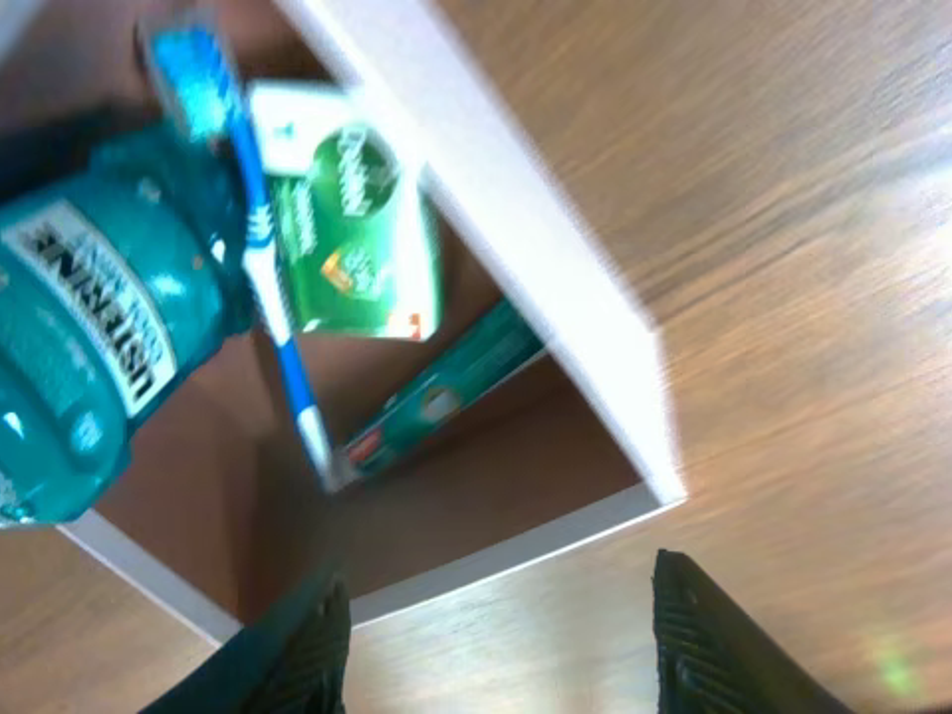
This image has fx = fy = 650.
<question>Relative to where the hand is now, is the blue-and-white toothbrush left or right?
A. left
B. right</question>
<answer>A</answer>
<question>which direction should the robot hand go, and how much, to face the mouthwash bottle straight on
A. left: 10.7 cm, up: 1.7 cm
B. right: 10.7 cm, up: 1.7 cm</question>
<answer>A</answer>
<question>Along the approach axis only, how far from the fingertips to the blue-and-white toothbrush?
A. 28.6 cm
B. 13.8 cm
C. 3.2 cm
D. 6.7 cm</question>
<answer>B</answer>
